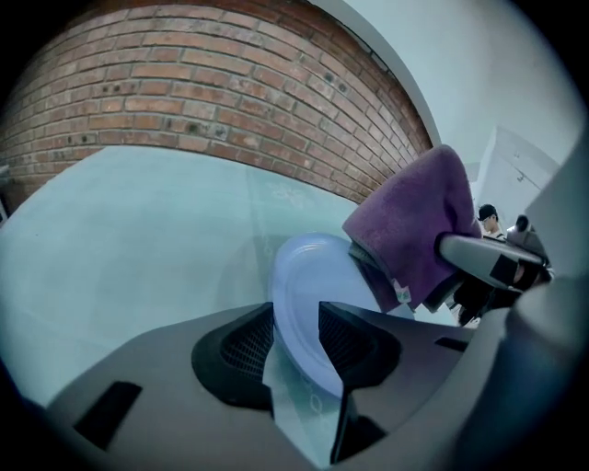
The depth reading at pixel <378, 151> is 24.4 inches.
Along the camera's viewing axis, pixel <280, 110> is 15.4 inches out.
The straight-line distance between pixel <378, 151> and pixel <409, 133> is 11.1 inches.
